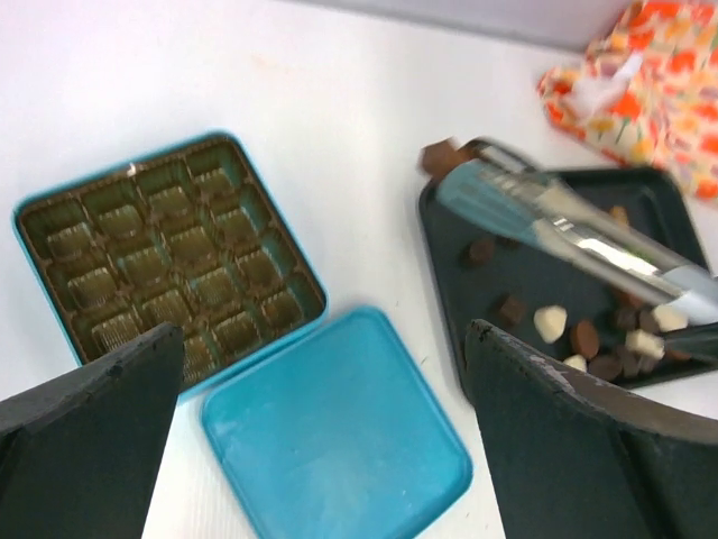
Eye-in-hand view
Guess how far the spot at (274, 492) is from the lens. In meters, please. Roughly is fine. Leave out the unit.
0.38
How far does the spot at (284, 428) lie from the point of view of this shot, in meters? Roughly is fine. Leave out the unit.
0.40
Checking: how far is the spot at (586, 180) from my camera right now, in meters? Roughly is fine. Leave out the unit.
0.57
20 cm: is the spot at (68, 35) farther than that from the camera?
yes
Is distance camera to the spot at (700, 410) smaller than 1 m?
yes
